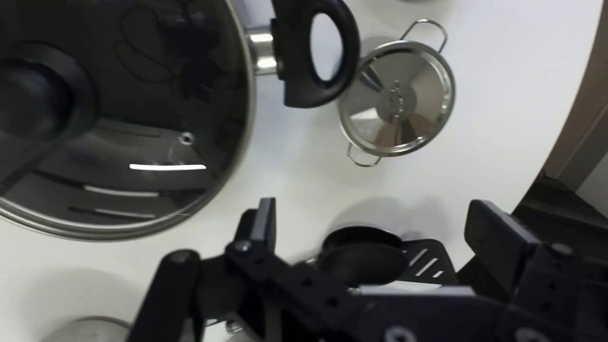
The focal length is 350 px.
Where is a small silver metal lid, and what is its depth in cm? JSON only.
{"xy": [395, 103], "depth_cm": 31.7}
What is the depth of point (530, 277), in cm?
9.5
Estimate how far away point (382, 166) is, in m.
0.39
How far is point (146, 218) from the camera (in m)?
0.28
